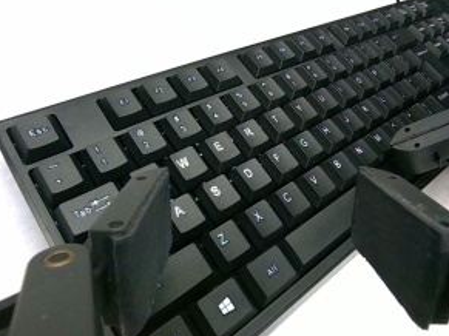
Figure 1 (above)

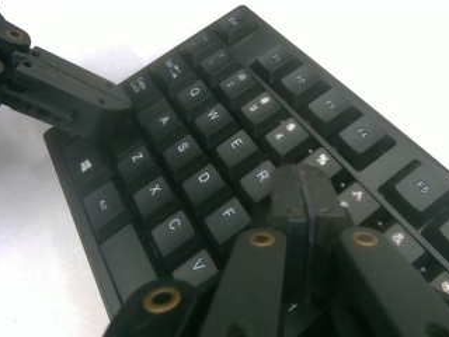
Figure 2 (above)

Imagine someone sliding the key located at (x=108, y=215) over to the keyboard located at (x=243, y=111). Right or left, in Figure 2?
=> right
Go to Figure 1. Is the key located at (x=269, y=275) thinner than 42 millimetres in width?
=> yes
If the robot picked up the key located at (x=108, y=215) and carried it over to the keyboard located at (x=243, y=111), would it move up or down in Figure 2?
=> up
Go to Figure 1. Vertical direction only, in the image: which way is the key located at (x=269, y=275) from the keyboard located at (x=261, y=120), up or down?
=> down
